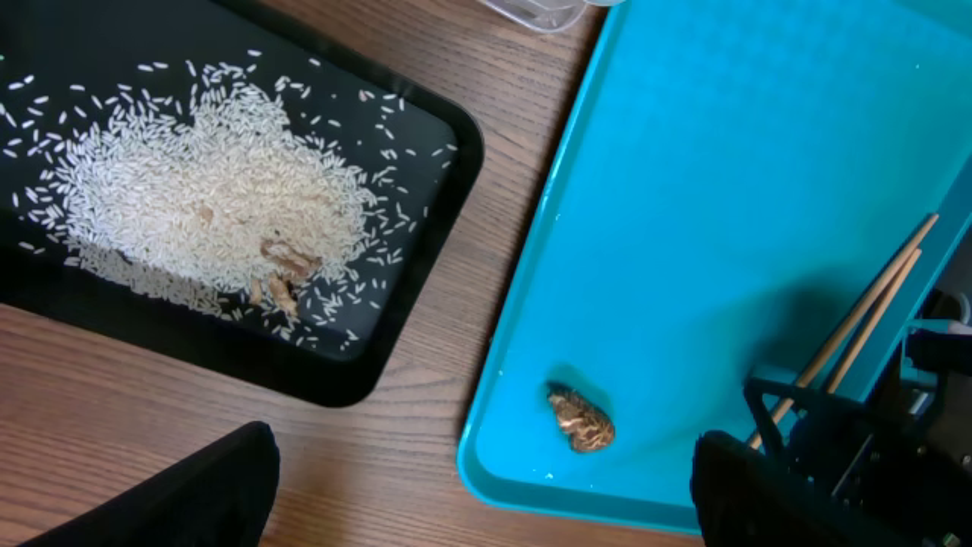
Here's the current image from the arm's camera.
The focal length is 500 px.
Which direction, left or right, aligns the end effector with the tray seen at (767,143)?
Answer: right
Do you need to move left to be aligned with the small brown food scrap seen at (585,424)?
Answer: no
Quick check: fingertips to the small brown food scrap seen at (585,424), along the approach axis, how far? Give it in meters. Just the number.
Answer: 0.182
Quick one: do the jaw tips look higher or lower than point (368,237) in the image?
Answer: lower
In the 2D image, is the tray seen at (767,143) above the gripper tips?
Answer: yes
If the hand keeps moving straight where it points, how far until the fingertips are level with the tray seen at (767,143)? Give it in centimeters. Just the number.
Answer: 25.1
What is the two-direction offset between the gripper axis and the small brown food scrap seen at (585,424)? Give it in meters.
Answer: 0.066 to the right, 0.164 down
